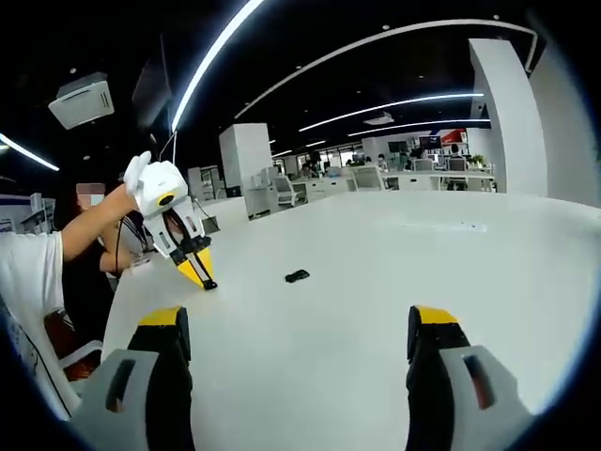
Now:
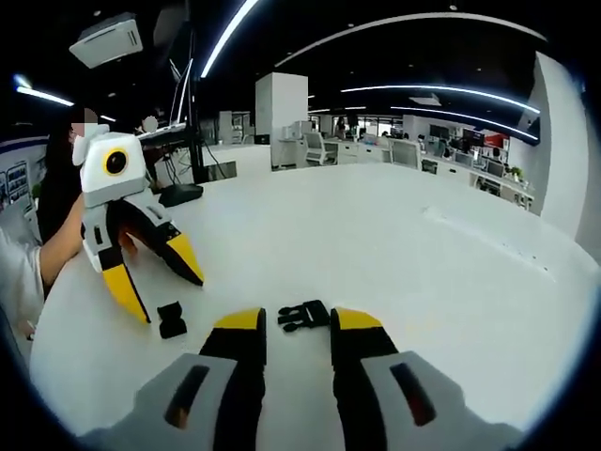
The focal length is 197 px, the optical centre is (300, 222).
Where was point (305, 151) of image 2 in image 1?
[276, 196]
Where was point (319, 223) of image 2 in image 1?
[297, 243]
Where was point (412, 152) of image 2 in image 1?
[374, 175]
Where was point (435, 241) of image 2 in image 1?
[372, 236]
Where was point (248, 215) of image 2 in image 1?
[251, 248]
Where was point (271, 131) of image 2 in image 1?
[241, 181]
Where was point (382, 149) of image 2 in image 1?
[346, 179]
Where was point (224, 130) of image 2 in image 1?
[195, 187]
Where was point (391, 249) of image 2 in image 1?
[341, 246]
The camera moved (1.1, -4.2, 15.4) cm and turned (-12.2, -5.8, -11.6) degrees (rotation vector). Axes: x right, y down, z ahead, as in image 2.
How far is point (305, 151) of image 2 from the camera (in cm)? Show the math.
Match in image 1: (276, 196)
Lens distortion: small
Without the rotation = (276, 196) rotated by (12.2, 5.8, 11.6) degrees = (306, 149)
Shift in y = 149 − 151 = -2 px, too small to triangulate
Estimated depth ≈ 321.2 cm
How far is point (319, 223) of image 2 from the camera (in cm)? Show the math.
Match in image 1: (297, 243)
Lens distortion: small
Without the rotation = (297, 243) rotated by (12.2, 5.8, 11.6) degrees = (317, 202)
Shift in y = 202 − 223 = -21 px
Pixels from centre = 202 − 222 = -20 px
Depth = (focal length × move down − pixels from centre × move ahead) ÷ shift = (197 × (-4.2) − (-20) × 15.4) ÷ (-21) = (-827.4 − (-308)) ÷ (-21) = -519.4 ÷ (-21) = 24.7 cm
